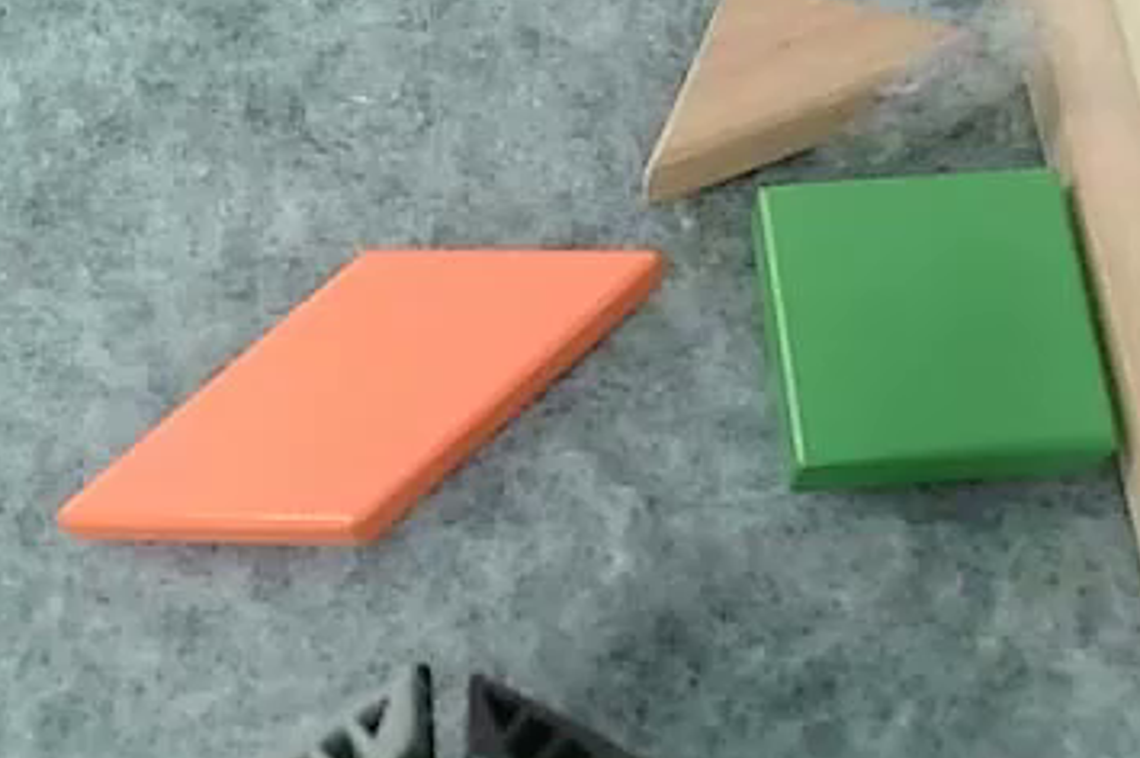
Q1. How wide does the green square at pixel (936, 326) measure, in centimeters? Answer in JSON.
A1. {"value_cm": 3.4}

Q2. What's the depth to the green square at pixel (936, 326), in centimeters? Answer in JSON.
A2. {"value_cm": 15.5}

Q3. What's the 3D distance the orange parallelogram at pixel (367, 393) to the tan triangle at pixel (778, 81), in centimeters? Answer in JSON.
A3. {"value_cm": 6.2}

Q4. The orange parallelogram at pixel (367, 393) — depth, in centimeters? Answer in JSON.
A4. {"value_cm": 15.8}

